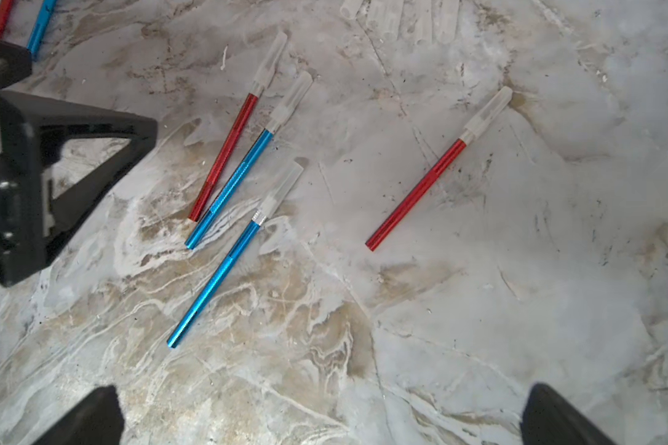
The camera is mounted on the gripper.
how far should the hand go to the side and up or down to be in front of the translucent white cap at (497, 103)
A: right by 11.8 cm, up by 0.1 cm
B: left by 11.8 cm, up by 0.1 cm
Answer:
A
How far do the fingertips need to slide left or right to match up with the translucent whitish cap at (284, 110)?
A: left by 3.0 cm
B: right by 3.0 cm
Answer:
A
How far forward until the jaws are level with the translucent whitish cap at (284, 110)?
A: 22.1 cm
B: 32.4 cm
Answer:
A
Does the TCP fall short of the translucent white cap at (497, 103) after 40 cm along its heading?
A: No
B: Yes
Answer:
A
